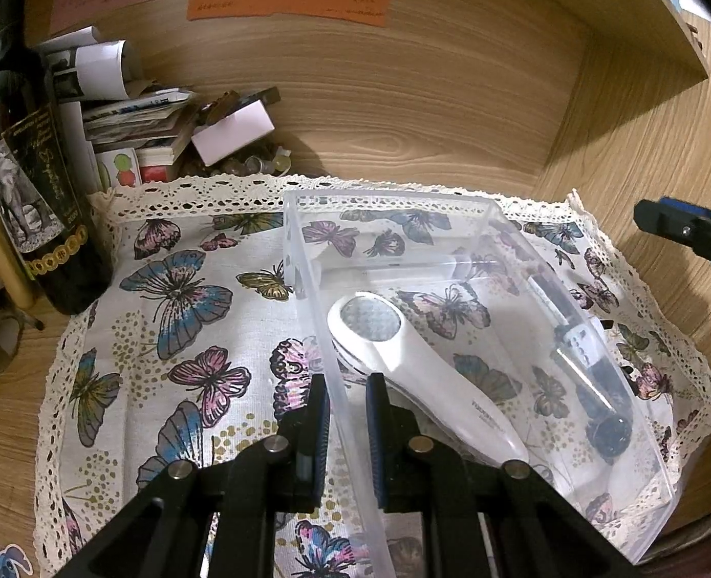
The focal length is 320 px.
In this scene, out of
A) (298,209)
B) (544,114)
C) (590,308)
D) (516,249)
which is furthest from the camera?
(544,114)

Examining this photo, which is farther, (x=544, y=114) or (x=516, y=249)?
(x=544, y=114)

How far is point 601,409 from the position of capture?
184 mm

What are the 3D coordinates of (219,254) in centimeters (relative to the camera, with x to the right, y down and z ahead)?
(-10.7, -2.8, 23.2)

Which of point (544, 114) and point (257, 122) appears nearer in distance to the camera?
point (257, 122)

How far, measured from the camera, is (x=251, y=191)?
9.82 inches

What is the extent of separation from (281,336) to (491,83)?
0.392 metres

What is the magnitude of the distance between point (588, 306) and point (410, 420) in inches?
11.98

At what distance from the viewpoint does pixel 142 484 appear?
111 mm

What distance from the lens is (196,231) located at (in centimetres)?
23.8

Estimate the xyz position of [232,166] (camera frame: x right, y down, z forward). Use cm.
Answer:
(-10.8, -11.1, 25.1)

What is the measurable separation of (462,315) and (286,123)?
0.884ft

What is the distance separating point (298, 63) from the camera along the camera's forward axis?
264mm

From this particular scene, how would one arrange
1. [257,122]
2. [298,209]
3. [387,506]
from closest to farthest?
[387,506] → [298,209] → [257,122]

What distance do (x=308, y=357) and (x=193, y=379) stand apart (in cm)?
7.1

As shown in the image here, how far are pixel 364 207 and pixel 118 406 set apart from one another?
19.9cm

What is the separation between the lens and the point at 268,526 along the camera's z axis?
0.050m

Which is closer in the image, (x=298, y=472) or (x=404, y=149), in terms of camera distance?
(x=298, y=472)

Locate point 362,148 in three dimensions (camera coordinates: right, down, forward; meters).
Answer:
(0.009, -0.170, 0.356)

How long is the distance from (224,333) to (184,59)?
0.922ft

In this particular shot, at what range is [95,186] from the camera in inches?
7.08

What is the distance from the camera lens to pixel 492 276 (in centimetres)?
25.8

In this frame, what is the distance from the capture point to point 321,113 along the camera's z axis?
1.027ft
